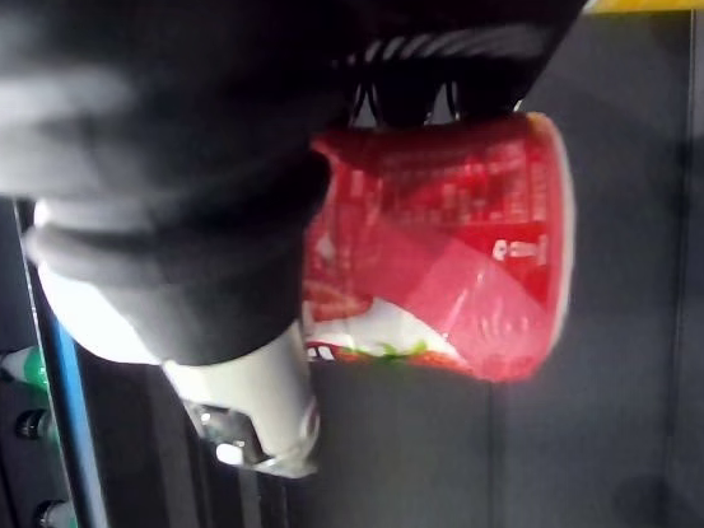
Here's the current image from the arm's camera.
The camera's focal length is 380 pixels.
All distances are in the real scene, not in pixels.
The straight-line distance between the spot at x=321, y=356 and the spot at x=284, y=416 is 1.7 centimetres.
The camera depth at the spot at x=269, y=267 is 6.2 centimetres.
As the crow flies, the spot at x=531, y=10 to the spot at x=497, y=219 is 3.6 centimetres.
